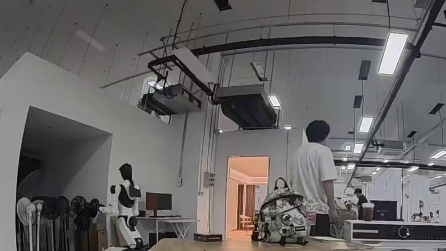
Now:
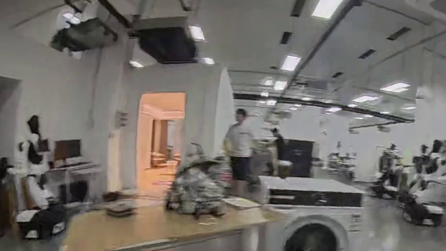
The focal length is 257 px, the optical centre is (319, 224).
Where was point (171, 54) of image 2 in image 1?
[253, 121]
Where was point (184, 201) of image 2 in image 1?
[271, 230]
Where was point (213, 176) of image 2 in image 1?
[299, 207]
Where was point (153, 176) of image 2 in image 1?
[240, 235]
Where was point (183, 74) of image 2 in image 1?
[266, 139]
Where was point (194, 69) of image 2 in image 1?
[275, 134]
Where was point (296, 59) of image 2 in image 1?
[369, 120]
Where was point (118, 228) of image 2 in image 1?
[203, 245]
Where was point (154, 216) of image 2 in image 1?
[241, 243]
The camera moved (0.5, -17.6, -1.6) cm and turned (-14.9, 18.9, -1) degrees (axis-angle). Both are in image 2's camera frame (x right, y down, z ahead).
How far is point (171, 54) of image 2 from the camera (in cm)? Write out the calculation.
In image 1: (253, 121)
Lens distortion: too large to triangulate
Depth by eye ≈ 420.3 cm
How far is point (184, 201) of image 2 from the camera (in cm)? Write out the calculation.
In image 1: (271, 230)
Lens distortion: too large to triangulate
Depth by eye ≈ 108.2 cm
